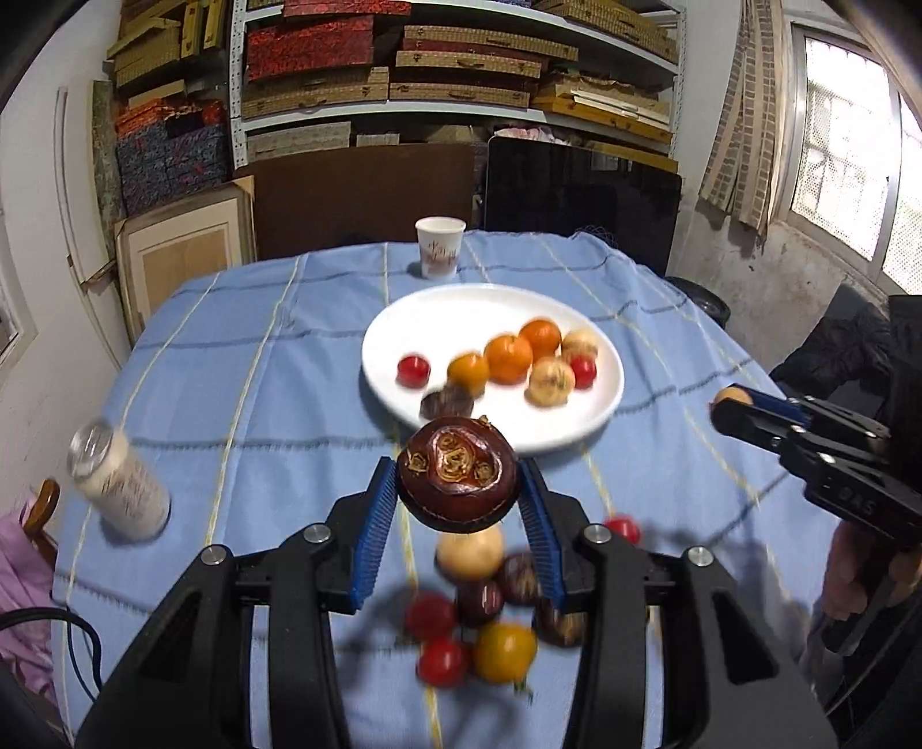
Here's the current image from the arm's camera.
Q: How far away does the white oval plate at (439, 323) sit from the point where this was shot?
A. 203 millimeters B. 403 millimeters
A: B
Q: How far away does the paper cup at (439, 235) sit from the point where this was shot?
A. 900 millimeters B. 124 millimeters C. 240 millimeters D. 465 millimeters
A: D
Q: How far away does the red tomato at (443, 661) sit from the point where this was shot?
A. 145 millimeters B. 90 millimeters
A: A
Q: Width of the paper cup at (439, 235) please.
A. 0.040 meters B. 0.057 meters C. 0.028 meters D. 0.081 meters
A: B
